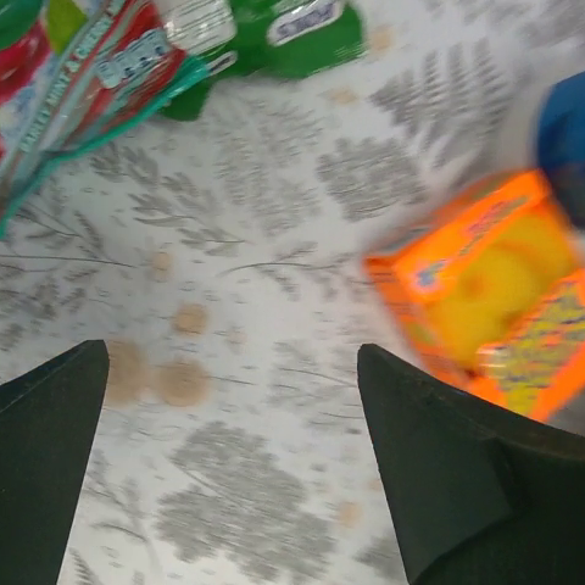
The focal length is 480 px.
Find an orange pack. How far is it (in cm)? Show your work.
Location: (490, 289)
Endpoints: (421, 355), (581, 258)
Apparent size = √((581 - 421)² + (355 - 258)²) = 187 px
True size ≈ 11.1 cm
Depth = focal length × true size / apparent size = 480 × 11.1 / 187 = 28.5 cm
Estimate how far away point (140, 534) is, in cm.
29.0
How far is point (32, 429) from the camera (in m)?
0.098
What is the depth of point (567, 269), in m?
0.284
